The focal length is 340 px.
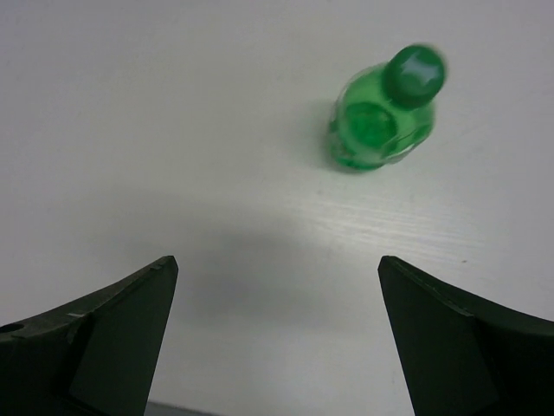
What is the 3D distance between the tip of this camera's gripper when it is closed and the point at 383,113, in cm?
12.3

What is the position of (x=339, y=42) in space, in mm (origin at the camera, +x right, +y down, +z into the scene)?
(59, -168, 340)

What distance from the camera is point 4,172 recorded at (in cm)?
34.1

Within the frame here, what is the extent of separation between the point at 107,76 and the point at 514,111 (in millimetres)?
409

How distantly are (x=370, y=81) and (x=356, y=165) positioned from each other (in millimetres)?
106

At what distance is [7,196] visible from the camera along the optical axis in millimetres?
340

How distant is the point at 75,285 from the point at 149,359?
0.27 metres

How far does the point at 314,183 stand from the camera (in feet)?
1.09

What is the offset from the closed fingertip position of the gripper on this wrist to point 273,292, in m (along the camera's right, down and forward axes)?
(-0.006, 0.055, 0.178)

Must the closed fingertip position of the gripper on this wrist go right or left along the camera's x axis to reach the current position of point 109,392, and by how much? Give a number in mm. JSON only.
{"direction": "left", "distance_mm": 45}

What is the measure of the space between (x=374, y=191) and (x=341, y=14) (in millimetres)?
182

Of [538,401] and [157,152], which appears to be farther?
[157,152]

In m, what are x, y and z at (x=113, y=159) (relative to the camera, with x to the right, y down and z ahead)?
(-0.167, -0.050, 0.339)

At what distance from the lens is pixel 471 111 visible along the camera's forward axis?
1.091ft

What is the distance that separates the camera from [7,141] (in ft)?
1.12

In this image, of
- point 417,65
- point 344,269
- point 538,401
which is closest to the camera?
point 538,401

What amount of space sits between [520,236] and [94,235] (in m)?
0.42

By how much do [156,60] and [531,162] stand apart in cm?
38.6

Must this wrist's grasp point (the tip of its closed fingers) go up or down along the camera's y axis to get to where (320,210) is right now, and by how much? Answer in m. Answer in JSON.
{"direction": "up", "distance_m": 0.023}

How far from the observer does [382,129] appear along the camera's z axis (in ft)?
0.72

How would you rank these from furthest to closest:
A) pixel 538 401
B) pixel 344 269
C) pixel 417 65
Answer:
pixel 344 269 → pixel 417 65 → pixel 538 401

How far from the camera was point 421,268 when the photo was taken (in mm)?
325

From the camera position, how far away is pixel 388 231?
32.7 cm

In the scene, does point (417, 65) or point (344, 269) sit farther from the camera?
point (344, 269)

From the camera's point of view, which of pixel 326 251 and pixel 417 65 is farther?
pixel 326 251

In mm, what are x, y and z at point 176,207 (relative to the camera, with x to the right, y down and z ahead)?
(-103, -3, 334)

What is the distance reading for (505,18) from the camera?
33.7 centimetres
